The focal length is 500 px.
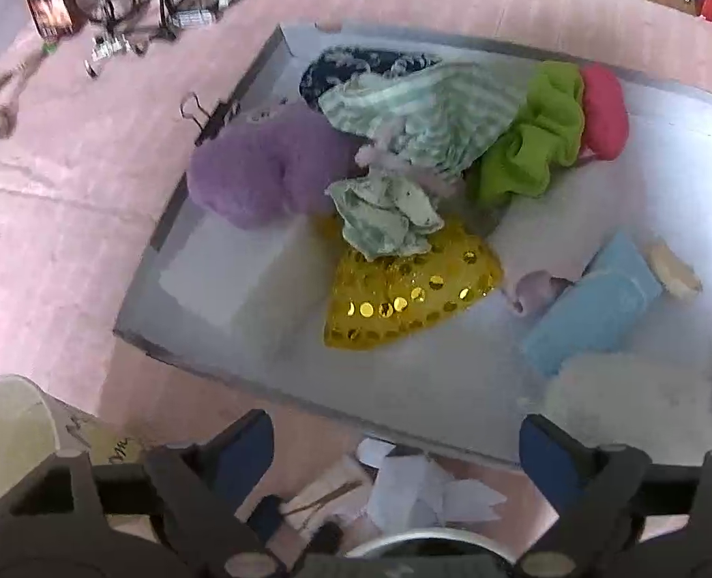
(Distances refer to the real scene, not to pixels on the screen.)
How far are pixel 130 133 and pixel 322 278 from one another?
0.218 meters

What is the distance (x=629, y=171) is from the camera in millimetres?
249

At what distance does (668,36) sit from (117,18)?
0.467 metres

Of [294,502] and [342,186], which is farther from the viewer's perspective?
[294,502]

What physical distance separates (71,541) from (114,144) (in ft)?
1.150

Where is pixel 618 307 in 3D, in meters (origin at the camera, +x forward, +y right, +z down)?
(0.205, 0.117, 0.008)

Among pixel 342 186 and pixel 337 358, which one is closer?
pixel 342 186

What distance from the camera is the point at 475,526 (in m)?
0.188

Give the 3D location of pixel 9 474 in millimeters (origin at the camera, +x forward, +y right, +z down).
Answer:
(188, -167, 86)

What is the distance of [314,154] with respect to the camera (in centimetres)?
21.6

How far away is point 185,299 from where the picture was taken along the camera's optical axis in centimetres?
22.7

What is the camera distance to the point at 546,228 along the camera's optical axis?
203 mm

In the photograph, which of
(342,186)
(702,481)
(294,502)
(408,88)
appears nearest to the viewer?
(702,481)

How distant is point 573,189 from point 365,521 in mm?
176

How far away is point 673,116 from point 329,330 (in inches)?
9.25

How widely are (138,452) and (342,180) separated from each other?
0.168m

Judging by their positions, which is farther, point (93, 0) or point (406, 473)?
point (93, 0)

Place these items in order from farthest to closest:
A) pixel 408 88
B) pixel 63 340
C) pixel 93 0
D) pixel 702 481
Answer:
1. pixel 93 0
2. pixel 63 340
3. pixel 408 88
4. pixel 702 481

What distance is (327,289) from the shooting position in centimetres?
24.0

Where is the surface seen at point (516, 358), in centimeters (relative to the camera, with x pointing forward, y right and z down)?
(21.9, 7.2, 3.1)

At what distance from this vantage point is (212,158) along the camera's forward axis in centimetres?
21.5

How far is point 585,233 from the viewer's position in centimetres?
19.9

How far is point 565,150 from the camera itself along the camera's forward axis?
0.683 ft
